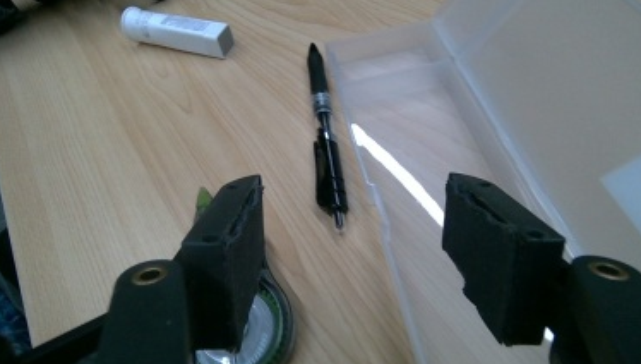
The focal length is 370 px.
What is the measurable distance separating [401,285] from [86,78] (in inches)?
11.09

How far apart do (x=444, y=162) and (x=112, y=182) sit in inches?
7.75

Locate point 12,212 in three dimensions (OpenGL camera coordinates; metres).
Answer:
(-0.186, -0.018, -0.226)

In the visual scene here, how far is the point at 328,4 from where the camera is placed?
302 millimetres

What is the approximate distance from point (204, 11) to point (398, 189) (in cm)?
24.3

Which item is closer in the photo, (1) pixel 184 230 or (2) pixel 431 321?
(2) pixel 431 321

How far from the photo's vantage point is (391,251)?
0.591ft

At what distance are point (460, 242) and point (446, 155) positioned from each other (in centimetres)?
12.4

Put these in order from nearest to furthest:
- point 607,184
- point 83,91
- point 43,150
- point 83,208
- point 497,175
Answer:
1. point 607,184
2. point 497,175
3. point 83,208
4. point 43,150
5. point 83,91

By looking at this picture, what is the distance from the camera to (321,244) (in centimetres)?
18.7

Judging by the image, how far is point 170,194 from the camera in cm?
21.7

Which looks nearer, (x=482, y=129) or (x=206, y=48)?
(x=482, y=129)

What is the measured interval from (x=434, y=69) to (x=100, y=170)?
221 mm

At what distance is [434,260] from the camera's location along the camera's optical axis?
17.5cm

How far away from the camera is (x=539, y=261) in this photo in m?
0.069

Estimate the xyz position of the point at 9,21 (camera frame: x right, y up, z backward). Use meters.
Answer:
(-0.291, 0.150, -0.347)

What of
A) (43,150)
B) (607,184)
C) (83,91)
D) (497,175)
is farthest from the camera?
(83,91)

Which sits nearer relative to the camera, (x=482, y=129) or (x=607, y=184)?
(x=607, y=184)

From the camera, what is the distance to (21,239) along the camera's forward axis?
214mm

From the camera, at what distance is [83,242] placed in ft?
0.678

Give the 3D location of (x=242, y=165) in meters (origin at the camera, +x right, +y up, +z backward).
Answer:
(-0.046, 0.010, -0.221)

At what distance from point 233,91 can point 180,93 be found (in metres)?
0.040

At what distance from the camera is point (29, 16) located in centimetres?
35.8
